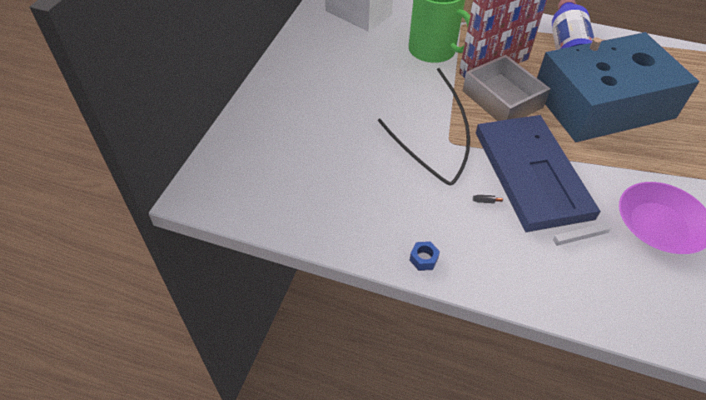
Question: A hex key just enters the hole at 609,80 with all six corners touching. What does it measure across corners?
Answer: 1 in

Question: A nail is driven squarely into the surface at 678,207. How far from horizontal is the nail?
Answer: 52°

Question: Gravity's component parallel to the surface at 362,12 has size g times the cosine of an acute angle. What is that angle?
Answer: 0°

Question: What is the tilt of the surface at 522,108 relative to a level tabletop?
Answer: 90°

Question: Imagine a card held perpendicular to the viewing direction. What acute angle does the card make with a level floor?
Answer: 39°

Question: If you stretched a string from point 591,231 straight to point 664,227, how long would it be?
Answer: 4 in

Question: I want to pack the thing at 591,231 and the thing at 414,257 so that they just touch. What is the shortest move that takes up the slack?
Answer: 6 in

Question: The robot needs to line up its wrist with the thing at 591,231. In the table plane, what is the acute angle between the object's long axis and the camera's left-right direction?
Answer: 16°

